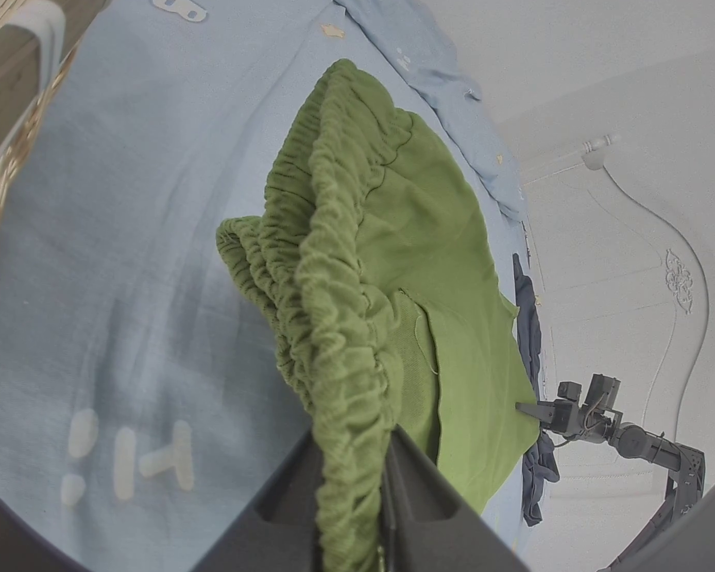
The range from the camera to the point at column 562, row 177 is 96.4 centimetres.
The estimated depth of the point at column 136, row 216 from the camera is 8.3 centimetres.
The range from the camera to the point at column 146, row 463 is 6.8 centimetres.
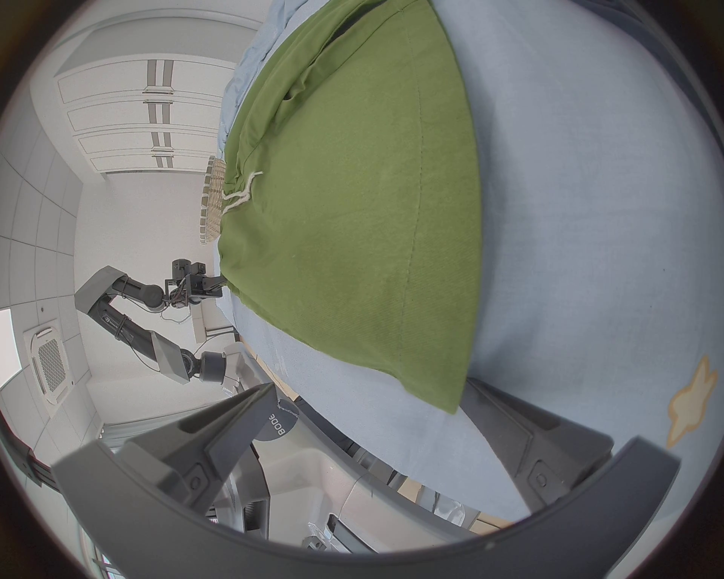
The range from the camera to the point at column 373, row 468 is 20.7 centimetres.
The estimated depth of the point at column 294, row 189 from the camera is 15.3 centimetres.
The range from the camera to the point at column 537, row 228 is 5.1 centimetres.
